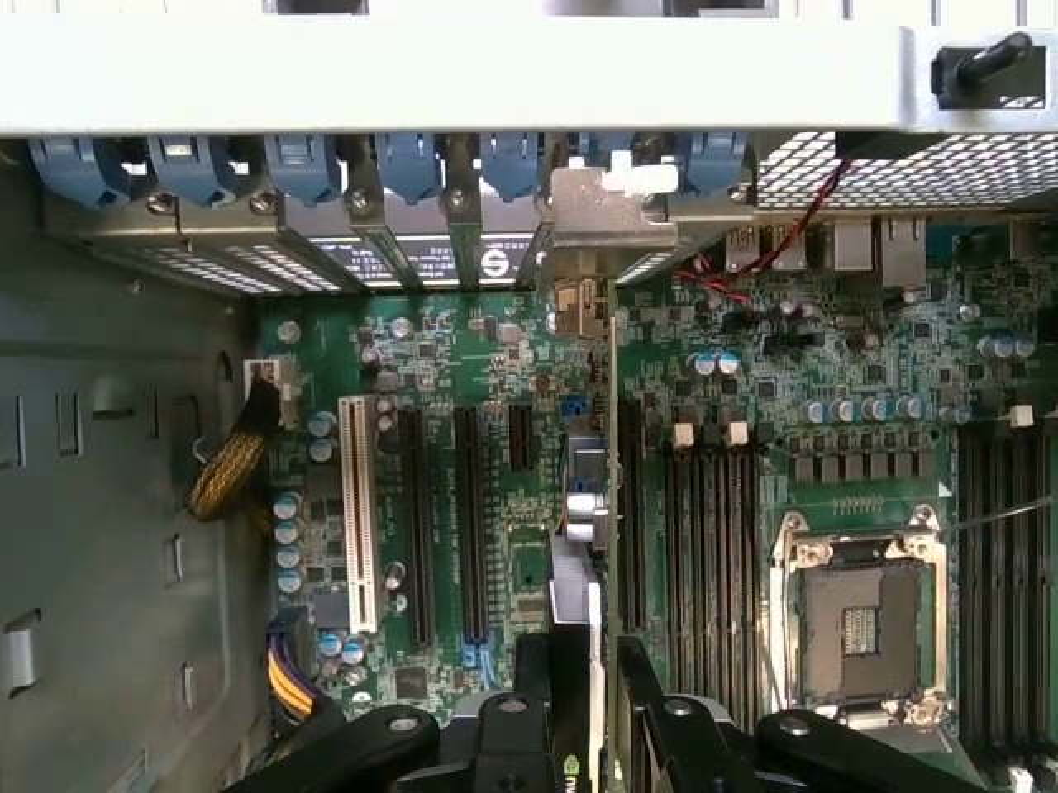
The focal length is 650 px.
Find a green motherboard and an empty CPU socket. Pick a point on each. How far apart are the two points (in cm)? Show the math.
Green motherboard: pixel (498, 372), depth: about 24.9 cm
Empty CPU socket: pixel (862, 622), depth: about 26.4 cm
Offset across the image: about 18.0 cm
Depth offset = 26.4 - 24.9 = 1.5 cm
Distance = sqrt(offset across the image^2 + depth offset^2) = sqrt(18.0^2 + 1.5^2) = 18.1 cm
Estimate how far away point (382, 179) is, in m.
0.126
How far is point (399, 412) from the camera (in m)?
0.240
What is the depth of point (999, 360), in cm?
26.5
